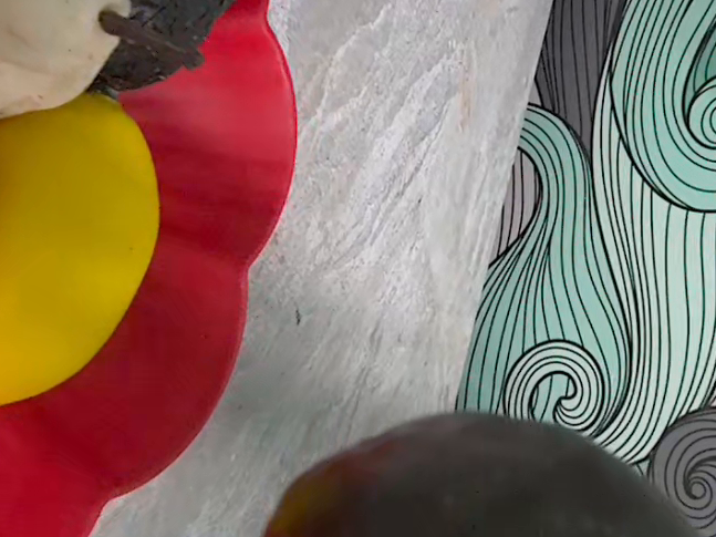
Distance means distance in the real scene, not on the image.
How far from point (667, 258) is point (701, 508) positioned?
0.22 meters

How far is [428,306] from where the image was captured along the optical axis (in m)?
0.58

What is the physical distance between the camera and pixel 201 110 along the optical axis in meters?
0.29

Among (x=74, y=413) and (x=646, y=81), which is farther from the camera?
(x=646, y=81)

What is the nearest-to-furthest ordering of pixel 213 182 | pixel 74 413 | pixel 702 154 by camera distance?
1. pixel 74 413
2. pixel 213 182
3. pixel 702 154

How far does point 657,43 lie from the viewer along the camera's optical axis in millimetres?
720

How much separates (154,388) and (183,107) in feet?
0.31

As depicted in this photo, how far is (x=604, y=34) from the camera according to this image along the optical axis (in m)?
0.74

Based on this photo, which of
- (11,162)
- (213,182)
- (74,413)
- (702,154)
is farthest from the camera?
(702,154)

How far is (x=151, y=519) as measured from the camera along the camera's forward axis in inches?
13.83

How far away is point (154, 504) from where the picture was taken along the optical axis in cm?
35.1

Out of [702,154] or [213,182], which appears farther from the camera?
[702,154]

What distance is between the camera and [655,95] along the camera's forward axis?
0.71 meters

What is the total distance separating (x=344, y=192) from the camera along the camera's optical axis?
0.44 meters

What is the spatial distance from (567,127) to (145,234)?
0.60 metres

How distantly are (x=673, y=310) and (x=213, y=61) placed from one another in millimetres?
555

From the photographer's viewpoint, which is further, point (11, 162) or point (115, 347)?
point (115, 347)

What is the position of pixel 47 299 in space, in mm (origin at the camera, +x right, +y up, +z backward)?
(-77, -7, -205)

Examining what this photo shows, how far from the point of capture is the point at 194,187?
295mm

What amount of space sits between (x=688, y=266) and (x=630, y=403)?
0.14 meters

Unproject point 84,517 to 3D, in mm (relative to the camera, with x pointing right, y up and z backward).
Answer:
(-83, -72, -255)

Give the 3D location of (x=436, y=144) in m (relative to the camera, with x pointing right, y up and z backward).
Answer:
(0.060, 0.085, -0.538)

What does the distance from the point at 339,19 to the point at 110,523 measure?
0.818ft
